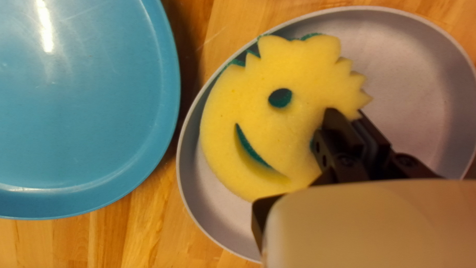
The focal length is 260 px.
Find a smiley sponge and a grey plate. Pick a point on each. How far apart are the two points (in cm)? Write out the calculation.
Smiley sponge: pixel (243, 143), depth: about 15.9 cm
Grey plate: pixel (414, 62), depth: about 20.3 cm
Difference in the image plane: about 14.6 cm
Depth difference = 20.3 - 15.9 = 4.4 cm
Total distance = sqrt(difference in the image plane^2 + depth difference^2) = sqrt(14.6^2 + 4.4^2) = 15.2 cm
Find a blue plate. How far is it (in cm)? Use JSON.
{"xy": [90, 81], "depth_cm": 19.3}
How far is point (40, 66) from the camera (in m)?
0.186
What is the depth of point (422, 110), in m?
0.224
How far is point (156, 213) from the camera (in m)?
0.262
